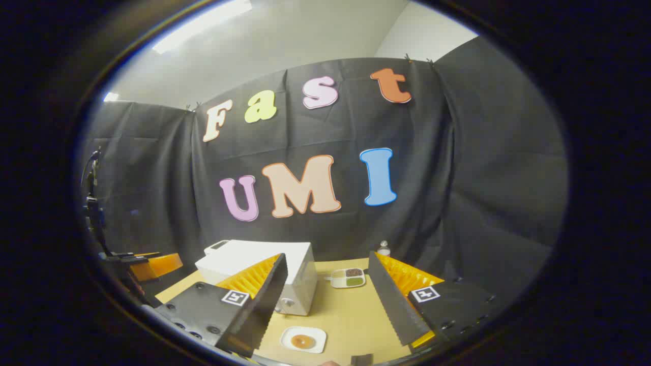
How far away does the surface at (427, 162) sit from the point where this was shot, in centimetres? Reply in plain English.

The surface at (427, 162) has a depth from the camera of 66.6 cm.

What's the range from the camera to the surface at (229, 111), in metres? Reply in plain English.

From the lens, the surface at (229, 111) is about 0.798 m away.

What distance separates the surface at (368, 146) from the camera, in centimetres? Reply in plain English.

The z-distance from the camera to the surface at (368, 146) is 71.0 cm.

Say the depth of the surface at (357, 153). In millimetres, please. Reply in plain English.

In camera coordinates, the surface at (357, 153) has a depth of 721 mm.

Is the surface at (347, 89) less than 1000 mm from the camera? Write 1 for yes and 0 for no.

1

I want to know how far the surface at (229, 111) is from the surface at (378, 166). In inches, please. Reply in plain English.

distance from the surface at (229, 111) to the surface at (378, 166) is roughly 38.1 in

